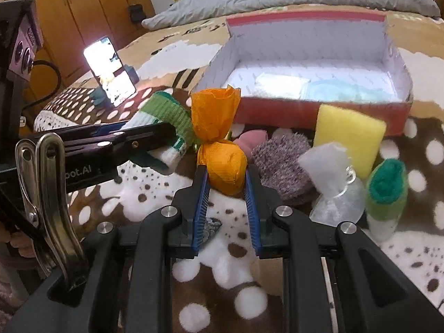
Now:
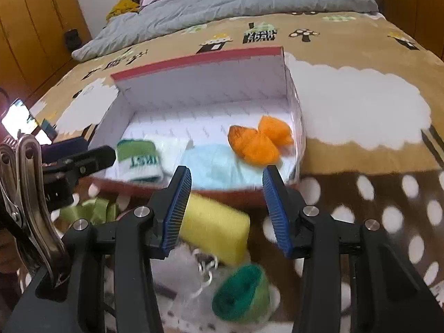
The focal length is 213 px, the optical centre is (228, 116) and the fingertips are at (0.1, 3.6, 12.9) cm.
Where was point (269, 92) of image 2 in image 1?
[370, 54]
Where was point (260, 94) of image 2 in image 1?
[362, 55]
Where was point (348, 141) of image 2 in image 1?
[430, 101]
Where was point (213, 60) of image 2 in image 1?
[329, 17]
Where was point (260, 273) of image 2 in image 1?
[401, 165]
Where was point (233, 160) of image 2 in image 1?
[355, 90]
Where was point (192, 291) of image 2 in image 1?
[337, 190]
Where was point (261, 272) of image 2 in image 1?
[402, 164]
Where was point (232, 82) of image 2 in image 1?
[341, 40]
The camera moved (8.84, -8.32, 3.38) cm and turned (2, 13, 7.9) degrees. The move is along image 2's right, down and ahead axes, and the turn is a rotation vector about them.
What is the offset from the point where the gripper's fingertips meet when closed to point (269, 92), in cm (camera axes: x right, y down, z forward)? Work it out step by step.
Same point in image 1: (370, 54)
Lens distortion: too large to triangulate
Depth ≈ 29.8 cm
Right of the camera ≈ 5.9 cm
Down from the camera ≈ -3.5 cm
Offset = (right, down, depth) − fingertips = (5.9, -3.5, 29.8) − (0.1, 3.6, 12.9) = (5.8, -7.1, 16.9) cm
Would closing now pinch that exact spot? no
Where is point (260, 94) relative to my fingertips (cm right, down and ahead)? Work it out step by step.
Same point in image 1: (362, 55)
Lens distortion: too large to triangulate
Depth ≈ 30.4 cm
Right of the camera = (x − centre x) × depth / focal length = (260 − 228) × 30.4 / 213 = 4.6 cm
Down from the camera = (y − centre y) × depth / focal length = (94 − 116) × 30.4 / 213 = -3.1 cm
Offset = (right, down, depth) − fingertips = (4.6, -3.1, 30.4) − (0.1, 3.6, 12.9) = (4.5, -6.7, 17.5) cm
Would closing now pinch that exact spot? no
